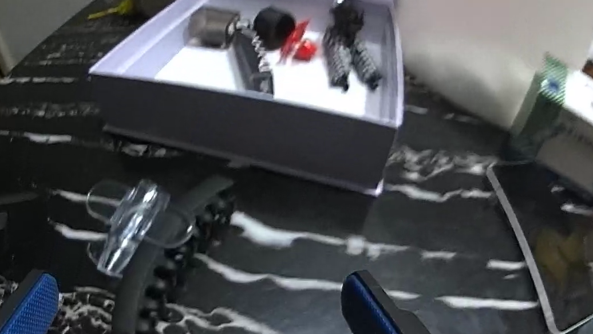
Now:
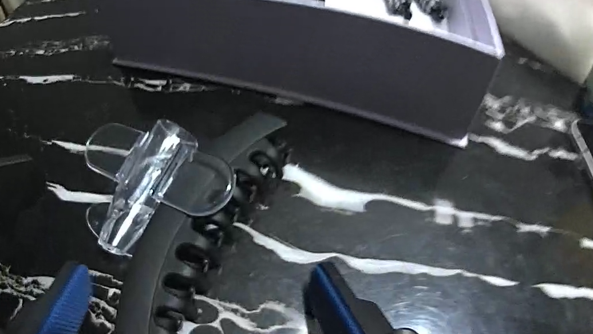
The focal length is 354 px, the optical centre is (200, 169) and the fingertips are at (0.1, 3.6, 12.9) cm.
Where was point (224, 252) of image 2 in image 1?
[187, 274]
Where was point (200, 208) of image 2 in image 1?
[170, 243]
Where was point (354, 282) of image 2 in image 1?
[281, 296]
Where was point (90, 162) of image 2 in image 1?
[90, 210]
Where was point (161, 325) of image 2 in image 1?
[143, 322]
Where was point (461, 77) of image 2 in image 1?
[371, 145]
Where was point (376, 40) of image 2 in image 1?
[302, 121]
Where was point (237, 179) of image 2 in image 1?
[197, 222]
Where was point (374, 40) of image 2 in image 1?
[301, 121]
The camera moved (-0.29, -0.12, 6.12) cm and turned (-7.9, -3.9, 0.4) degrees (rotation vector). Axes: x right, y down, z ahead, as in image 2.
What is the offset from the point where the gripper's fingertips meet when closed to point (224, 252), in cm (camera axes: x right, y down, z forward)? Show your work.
In image 1: (187, 274)
Lens distortion: too large to triangulate
Estimated depth: about 14.0 cm
Right of the camera = (x - centre x) * depth / focal length = (224 - 200) * 14.0 / 354 = 0.9 cm
Down from the camera = (y - centre y) * depth / focal length = (252 - 169) * 14.0 / 354 = 3.3 cm
From the fingertips = (right, down, depth) - fingertips = (0.9, 3.3, 14.0) - (0.1, 3.6, 12.9) = (0.8, -0.3, 1.1) cm
Between the fingers? maybe
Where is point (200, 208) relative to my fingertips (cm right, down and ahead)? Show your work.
In image 1: (170, 243)
Lens distortion: too large to triangulate
Estimated depth: about 13.3 cm
Right of the camera = (x - centre x) * depth / focal length = (200 - 200) * 13.3 / 354 = 0.0 cm
Down from the camera = (y - centre y) * depth / focal length = (208 - 169) * 13.3 / 354 = 1.5 cm
From the fingertips = (right, down, depth) - fingertips = (0.0, 1.5, 13.3) - (0.1, 3.6, 12.9) = (-0.1, -2.1, 0.4) cm
Between the fingers? no
